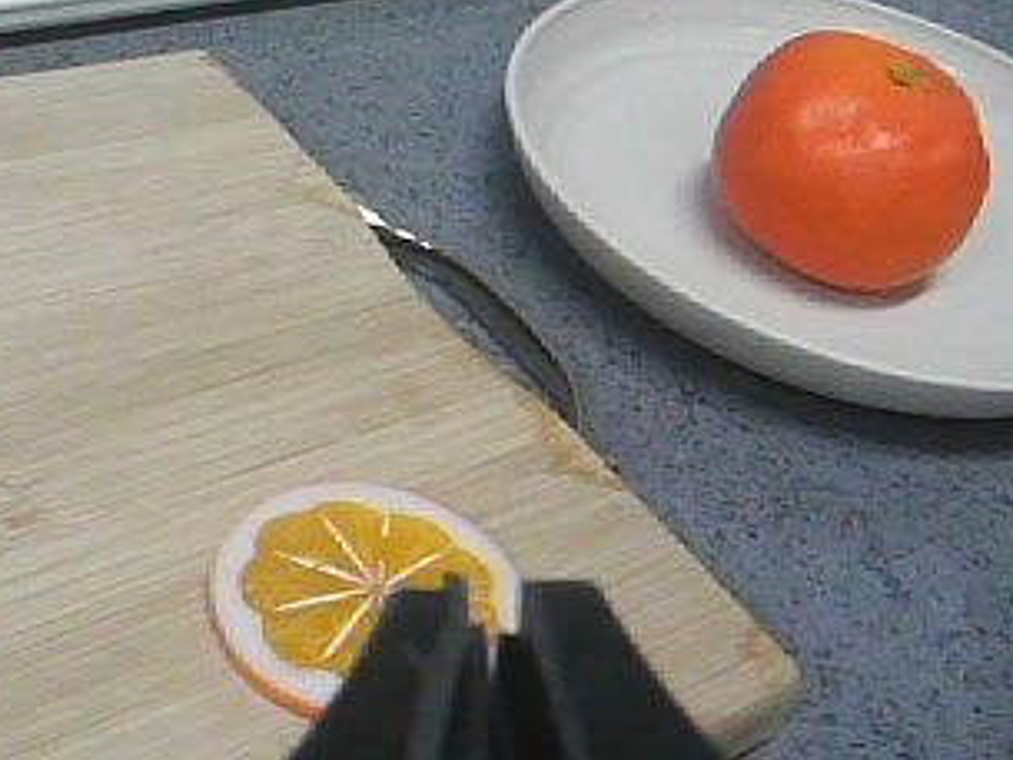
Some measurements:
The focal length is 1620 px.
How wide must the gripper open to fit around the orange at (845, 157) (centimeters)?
6.9 centimeters.
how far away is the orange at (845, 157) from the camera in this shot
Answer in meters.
0.406 meters.
